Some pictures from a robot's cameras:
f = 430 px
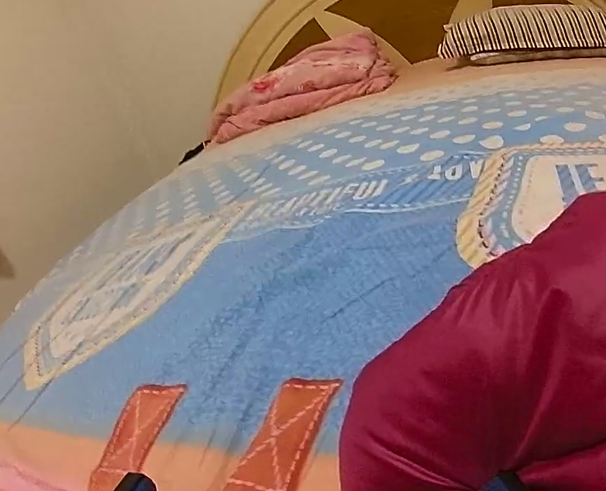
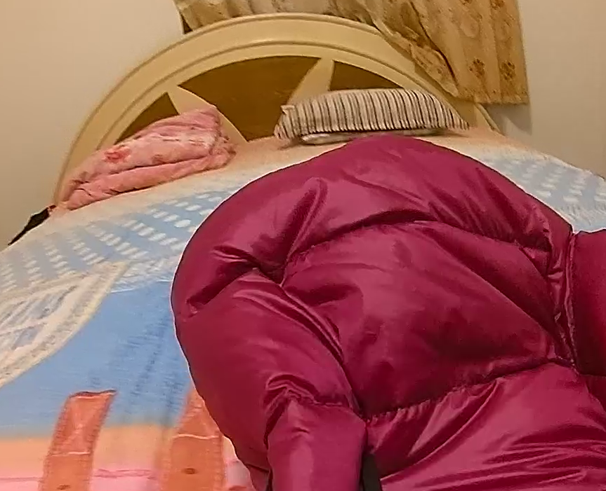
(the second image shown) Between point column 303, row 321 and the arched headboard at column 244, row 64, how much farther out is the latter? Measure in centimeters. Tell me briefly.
The arched headboard at column 244, row 64 is farther by 148.7 centimetres.
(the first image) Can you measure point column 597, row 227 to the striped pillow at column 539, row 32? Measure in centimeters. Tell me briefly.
It's about 123.5 centimetres.
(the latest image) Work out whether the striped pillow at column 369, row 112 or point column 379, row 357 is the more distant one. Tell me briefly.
That's the striped pillow at column 369, row 112.
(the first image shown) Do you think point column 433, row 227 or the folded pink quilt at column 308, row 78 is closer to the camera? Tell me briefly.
Going with point column 433, row 227.
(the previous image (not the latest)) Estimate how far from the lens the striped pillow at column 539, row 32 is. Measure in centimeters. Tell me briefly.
98.9 centimetres, roughly.
